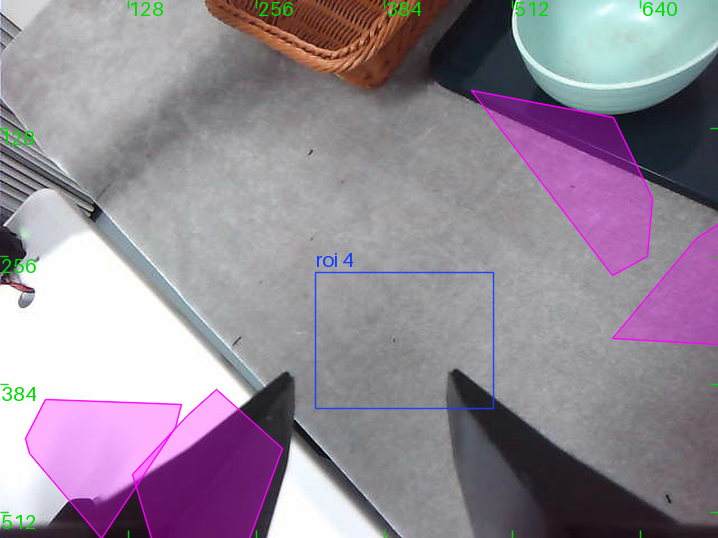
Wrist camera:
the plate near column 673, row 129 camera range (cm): 30.9
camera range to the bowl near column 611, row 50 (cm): 33.8
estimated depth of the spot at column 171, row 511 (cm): 6.9
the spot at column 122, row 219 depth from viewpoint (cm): 45.1
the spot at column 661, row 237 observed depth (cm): 29.2
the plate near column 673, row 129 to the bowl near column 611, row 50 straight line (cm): 7.1
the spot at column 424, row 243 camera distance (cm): 34.1
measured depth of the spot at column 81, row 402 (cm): 38.9
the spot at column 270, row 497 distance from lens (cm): 10.3
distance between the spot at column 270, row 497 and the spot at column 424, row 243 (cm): 25.3
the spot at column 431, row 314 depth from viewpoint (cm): 32.1
